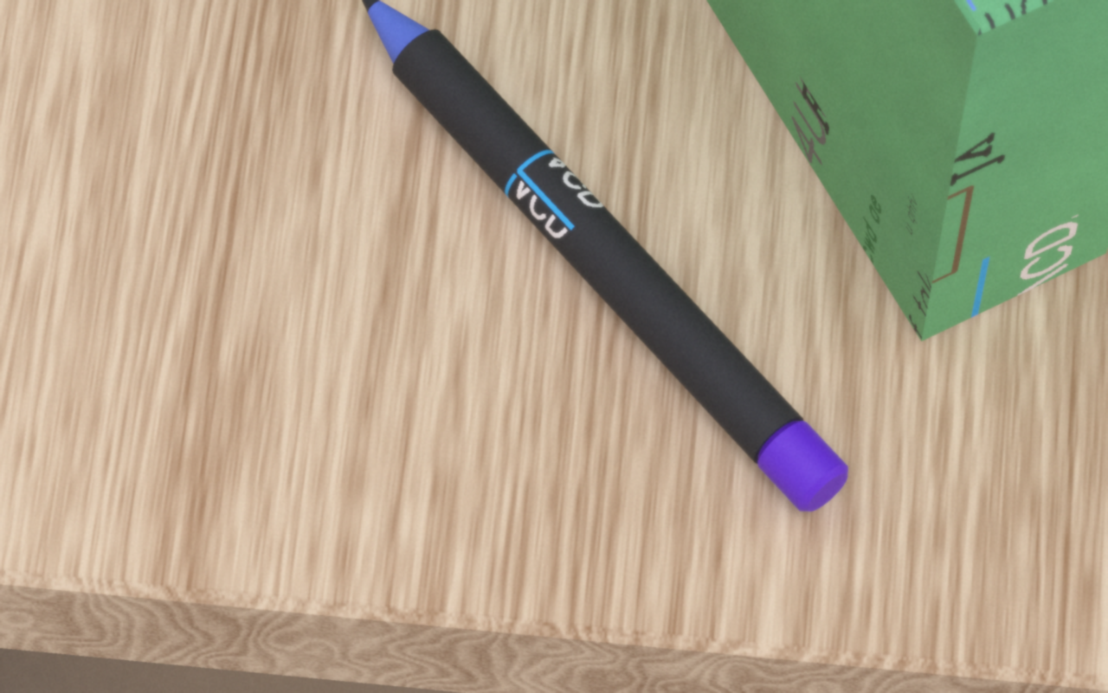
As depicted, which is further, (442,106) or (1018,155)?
(442,106)

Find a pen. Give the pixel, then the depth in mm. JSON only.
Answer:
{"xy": [611, 261], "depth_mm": 777}

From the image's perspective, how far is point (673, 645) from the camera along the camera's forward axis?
76.0cm

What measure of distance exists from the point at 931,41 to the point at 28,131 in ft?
0.544

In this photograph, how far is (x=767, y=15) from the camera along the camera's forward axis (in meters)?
0.783

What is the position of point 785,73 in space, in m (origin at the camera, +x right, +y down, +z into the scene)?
(0.038, -0.044, 0.787)

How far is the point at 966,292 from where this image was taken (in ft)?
2.540

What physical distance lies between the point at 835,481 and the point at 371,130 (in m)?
0.100

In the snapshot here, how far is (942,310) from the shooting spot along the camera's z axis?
2.544ft

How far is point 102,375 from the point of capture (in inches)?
30.64

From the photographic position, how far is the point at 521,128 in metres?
0.789

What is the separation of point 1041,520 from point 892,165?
0.062 meters

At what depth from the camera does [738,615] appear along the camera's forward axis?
0.761 m

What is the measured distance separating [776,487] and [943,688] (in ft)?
0.136

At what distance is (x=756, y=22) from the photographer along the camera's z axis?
0.790 m

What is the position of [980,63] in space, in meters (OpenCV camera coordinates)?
(0.062, -0.041, 0.704)

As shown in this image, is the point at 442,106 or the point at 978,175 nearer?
the point at 978,175
